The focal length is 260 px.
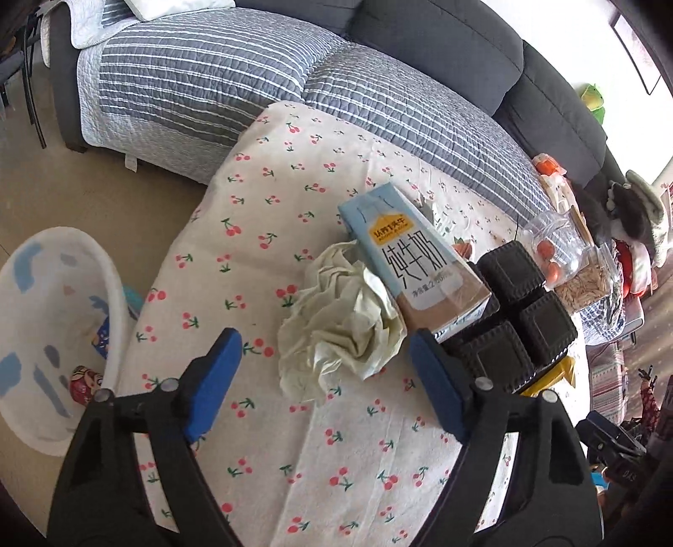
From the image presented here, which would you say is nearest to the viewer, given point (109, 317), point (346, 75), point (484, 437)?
point (484, 437)

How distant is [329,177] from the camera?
0.244 meters

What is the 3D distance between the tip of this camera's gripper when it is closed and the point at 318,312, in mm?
11

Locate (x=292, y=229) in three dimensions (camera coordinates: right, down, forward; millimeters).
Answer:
(-26, -27, 200)

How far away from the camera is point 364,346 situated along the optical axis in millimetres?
116

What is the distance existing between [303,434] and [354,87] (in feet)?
1.381

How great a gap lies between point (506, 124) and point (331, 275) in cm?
95.8

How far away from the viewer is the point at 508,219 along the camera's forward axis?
374 millimetres

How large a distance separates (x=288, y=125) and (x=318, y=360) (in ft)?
0.813

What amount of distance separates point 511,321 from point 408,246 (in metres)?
0.094

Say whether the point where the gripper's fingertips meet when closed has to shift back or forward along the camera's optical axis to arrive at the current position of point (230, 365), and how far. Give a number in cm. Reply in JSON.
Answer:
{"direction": "back", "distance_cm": 3.5}

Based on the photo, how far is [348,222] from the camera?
18.0cm

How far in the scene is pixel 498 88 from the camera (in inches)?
22.88

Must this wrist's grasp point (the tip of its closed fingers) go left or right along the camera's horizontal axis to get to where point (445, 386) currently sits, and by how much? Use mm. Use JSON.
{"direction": "right", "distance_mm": 42}

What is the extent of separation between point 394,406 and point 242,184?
214 millimetres

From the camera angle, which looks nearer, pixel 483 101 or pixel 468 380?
pixel 468 380

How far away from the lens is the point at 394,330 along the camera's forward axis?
12.2 cm

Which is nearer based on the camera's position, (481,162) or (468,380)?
(468,380)

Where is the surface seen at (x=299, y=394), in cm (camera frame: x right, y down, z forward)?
(-1.6, 7.7, 14.0)

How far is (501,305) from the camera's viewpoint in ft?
0.491

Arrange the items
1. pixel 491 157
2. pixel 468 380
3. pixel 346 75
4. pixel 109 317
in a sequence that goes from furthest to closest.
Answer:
pixel 491 157 > pixel 346 75 > pixel 109 317 > pixel 468 380

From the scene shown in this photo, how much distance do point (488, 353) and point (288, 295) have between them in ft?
0.448

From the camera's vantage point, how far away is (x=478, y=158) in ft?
1.174

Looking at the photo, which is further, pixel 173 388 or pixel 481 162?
pixel 481 162

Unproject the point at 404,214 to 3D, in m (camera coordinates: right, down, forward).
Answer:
(0.052, -0.033, 0.164)

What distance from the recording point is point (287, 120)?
262mm

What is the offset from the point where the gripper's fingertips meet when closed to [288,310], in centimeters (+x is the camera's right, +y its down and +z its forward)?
(-2.4, -0.5, 3.5)
